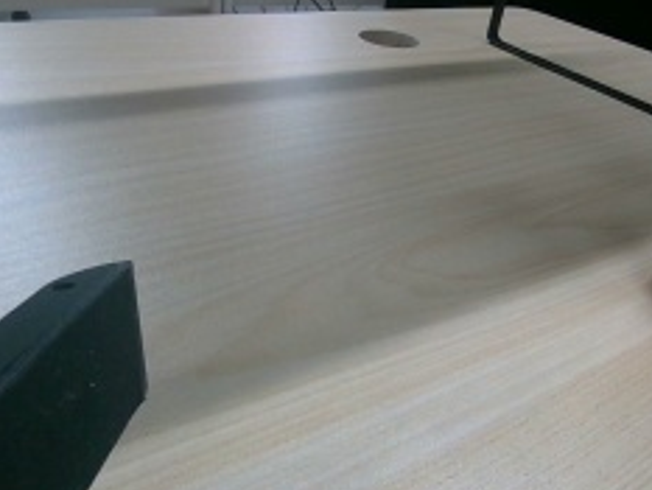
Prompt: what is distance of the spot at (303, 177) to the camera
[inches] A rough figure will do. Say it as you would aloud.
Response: ten inches

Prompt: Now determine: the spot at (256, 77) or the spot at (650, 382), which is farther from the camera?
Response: the spot at (256, 77)

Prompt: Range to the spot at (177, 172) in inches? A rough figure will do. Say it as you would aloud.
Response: ten inches

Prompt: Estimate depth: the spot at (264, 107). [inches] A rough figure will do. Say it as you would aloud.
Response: twelve inches

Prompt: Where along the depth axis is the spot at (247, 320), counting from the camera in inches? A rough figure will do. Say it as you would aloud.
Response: seven inches

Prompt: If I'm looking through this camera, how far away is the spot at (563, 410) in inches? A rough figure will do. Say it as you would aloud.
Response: six inches

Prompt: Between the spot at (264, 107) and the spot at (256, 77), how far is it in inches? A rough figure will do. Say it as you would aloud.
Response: two inches

